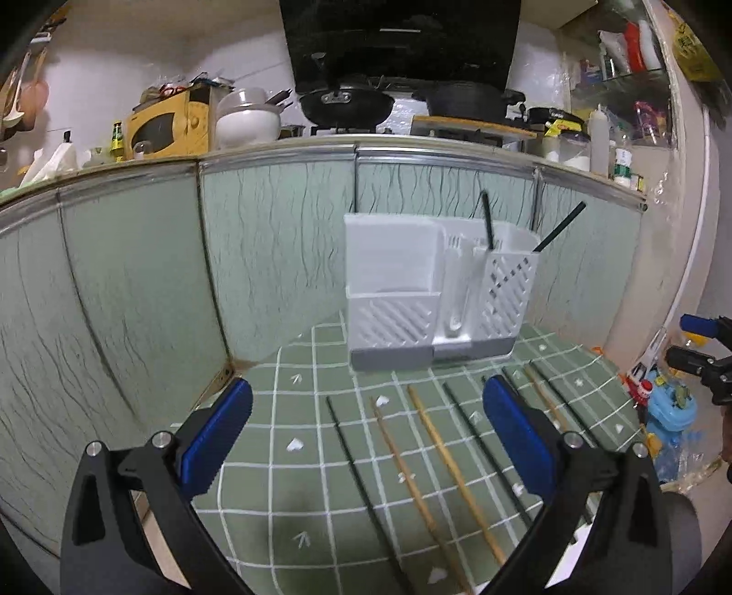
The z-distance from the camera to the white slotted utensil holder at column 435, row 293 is 30.8 centimetres.
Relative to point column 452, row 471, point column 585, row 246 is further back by 37.4 centimetres.
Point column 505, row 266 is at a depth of 30.1 centimetres.
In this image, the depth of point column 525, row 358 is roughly 37.7 centimetres.
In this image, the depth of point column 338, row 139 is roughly 58.0 centimetres.
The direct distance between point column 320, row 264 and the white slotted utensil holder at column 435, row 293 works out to 46.6 centimetres.
